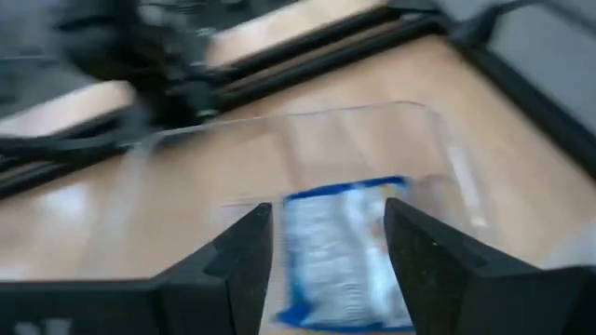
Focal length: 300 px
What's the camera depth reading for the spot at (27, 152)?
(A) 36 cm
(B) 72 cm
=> (A)
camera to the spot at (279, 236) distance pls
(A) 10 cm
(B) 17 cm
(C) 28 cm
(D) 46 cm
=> (C)
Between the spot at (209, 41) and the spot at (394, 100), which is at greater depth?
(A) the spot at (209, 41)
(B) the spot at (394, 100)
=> (A)
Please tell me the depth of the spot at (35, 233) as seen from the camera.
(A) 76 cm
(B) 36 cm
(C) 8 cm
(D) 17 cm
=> (B)
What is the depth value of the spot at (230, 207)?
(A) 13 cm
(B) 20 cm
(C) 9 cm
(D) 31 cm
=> (D)
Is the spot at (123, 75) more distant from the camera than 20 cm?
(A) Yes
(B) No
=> (A)
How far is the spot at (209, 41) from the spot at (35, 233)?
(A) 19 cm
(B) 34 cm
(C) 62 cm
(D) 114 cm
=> (B)
